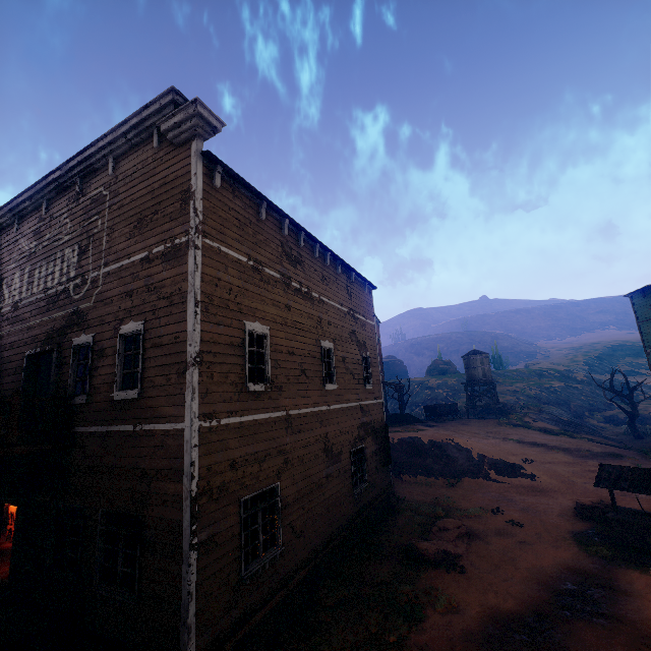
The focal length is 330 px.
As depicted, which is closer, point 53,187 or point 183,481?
point 183,481

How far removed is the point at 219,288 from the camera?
750cm

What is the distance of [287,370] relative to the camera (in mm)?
9445

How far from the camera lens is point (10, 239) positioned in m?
11.9

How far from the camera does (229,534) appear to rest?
21.8ft

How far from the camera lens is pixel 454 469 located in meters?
19.6

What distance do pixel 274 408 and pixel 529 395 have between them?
140ft

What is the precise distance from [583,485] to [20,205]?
88.3ft

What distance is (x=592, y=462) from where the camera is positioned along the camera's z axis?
19.5 meters

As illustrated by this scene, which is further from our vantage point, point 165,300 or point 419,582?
point 419,582

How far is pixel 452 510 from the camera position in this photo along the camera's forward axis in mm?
14750

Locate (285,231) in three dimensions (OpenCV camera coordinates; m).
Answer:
(-1.28, -3.01, 10.40)

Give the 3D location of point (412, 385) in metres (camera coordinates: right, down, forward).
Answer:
(13.89, 9.51, 52.00)

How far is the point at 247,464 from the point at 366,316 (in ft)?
34.5

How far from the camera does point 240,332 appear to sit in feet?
26.0

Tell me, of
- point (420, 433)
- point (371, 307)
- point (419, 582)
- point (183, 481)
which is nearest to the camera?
point (183, 481)

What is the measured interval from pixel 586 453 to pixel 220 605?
24688 millimetres

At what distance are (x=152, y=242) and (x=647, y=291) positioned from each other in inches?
1168

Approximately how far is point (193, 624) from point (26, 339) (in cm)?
945

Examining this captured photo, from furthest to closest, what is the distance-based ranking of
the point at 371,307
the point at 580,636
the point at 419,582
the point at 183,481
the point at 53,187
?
the point at 371,307 > the point at 53,187 > the point at 419,582 > the point at 580,636 > the point at 183,481

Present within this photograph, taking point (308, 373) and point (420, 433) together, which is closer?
point (308, 373)

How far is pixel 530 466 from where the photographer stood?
18.6 m

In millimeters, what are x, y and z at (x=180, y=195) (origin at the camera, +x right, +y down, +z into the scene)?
(-3382, -3026, 7594)
